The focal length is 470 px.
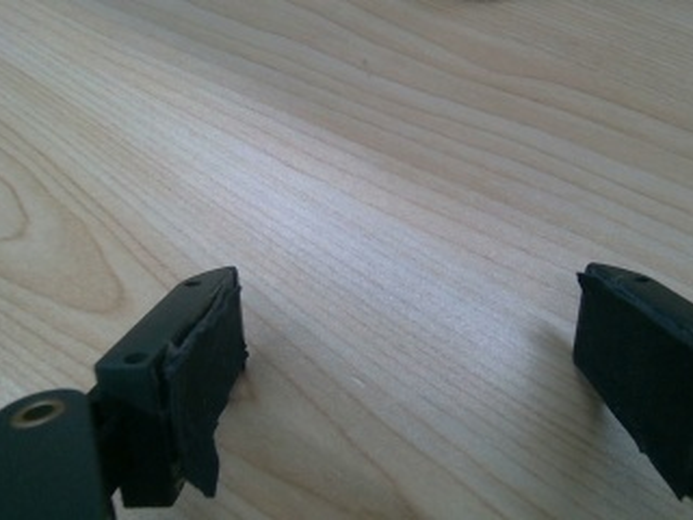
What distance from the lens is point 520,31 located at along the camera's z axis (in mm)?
158

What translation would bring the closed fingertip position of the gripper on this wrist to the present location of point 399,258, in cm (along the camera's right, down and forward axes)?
(-0.2, -0.7, 0.6)

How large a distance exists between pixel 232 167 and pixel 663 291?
0.354ft

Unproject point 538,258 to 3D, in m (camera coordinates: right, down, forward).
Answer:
(0.048, 0.000, 0.116)

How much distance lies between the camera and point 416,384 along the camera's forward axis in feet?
0.34

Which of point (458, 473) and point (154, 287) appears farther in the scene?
point (154, 287)

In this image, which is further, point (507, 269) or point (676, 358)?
point (507, 269)

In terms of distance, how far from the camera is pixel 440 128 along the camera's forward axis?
0.453 ft

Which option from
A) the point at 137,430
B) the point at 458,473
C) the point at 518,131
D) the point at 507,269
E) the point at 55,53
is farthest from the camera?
the point at 55,53

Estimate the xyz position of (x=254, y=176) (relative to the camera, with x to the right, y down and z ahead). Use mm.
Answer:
(-25, -23, 133)

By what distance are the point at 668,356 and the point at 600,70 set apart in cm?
11.9

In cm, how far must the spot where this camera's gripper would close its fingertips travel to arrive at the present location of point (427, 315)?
0.8

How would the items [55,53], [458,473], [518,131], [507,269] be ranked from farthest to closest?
[55,53] → [518,131] → [507,269] → [458,473]

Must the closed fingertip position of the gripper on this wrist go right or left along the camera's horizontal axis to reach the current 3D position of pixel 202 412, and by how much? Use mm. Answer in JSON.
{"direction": "left", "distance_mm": 36}

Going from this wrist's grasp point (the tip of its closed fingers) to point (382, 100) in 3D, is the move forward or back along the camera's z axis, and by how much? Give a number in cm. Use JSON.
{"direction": "forward", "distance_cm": 3.3}

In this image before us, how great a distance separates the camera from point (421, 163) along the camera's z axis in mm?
132

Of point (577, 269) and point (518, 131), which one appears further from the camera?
point (518, 131)

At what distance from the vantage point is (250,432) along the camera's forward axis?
101 mm

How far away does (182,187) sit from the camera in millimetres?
132

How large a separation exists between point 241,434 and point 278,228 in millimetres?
51

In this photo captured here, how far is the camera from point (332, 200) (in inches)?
5.01

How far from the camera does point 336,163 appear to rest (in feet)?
0.44

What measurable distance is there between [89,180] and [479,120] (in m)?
0.11

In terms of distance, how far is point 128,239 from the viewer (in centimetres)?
12.4

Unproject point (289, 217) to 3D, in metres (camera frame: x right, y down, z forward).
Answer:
(-0.015, -0.011, 0.125)

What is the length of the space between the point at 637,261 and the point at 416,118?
0.238 ft

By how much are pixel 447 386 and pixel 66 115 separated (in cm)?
13.6
